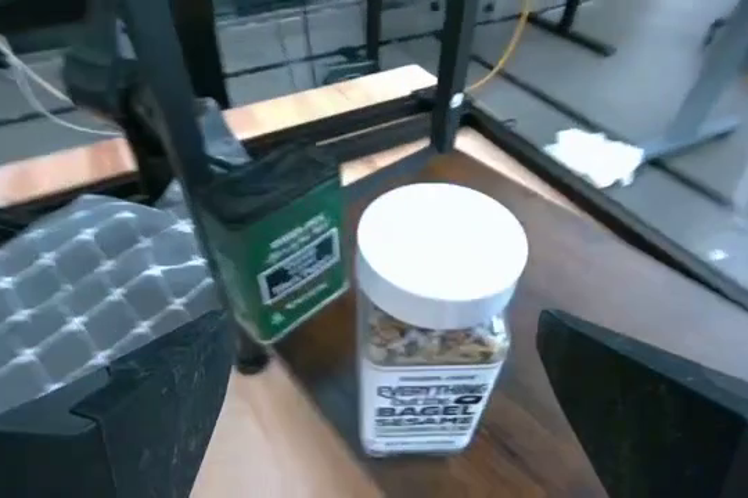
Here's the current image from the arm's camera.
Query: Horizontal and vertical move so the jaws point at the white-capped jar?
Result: right: 1.3 cm and up: 0.1 cm
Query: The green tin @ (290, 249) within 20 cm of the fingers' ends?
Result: yes
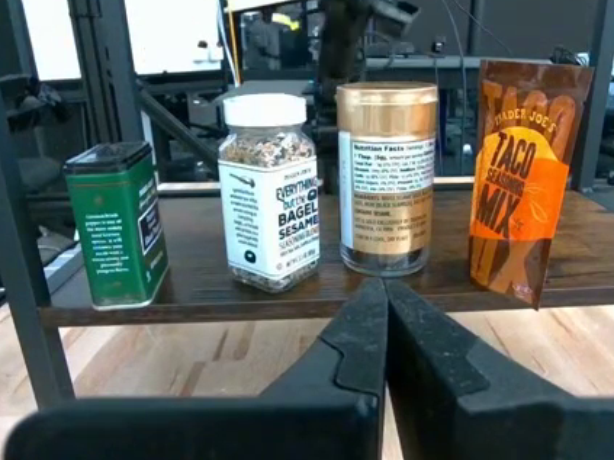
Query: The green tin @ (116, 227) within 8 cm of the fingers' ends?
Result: no
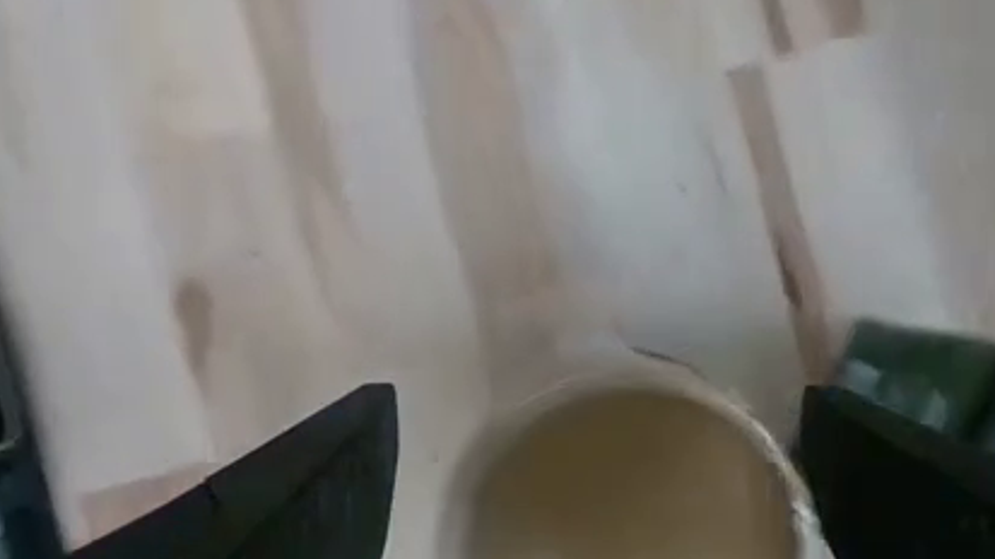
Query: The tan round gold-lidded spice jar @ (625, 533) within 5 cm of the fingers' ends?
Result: yes
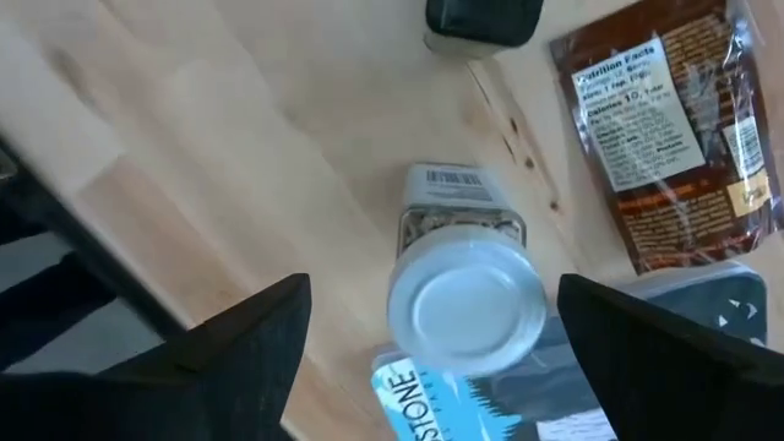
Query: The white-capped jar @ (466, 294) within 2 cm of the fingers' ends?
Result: yes
